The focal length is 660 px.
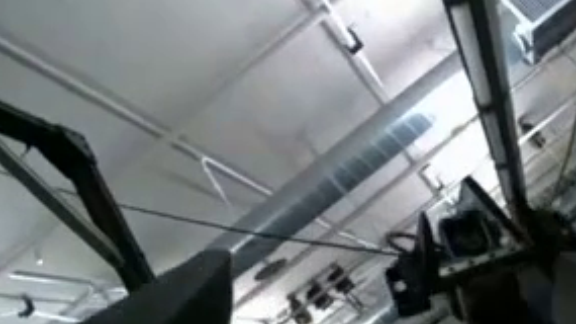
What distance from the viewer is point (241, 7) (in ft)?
9.491

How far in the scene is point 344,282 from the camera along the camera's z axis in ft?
17.620

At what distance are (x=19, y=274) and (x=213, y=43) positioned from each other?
1.675 m

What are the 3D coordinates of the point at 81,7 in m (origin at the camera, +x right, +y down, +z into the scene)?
(-0.750, -0.567, 2.480)

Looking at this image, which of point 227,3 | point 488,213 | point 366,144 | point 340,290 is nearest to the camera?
point 488,213

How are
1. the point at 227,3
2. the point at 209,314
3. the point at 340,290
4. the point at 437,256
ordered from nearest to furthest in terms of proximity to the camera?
the point at 209,314 < the point at 437,256 < the point at 227,3 < the point at 340,290

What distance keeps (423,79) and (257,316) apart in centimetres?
252.0

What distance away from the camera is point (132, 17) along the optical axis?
263.7cm

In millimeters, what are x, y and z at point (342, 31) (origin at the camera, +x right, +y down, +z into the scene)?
(281, -653, 3302)

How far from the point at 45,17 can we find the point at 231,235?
1.953 m

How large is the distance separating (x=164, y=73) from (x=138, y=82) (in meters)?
0.122

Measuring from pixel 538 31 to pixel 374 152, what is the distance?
1.139 metres

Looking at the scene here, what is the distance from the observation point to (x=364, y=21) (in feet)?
11.115

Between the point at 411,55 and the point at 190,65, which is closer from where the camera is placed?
the point at 190,65

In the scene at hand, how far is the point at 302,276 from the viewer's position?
5317 mm

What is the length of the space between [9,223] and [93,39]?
43.52 inches

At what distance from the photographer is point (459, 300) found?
0.637m

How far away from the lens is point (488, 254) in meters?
0.630

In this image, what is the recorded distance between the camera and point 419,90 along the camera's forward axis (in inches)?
150.08

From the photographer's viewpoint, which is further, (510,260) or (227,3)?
(227,3)

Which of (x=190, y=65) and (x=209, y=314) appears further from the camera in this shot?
(x=190, y=65)

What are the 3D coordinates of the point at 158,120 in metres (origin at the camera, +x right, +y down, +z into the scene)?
(-0.608, -0.197, 3.201)

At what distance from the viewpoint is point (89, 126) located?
3.019 metres
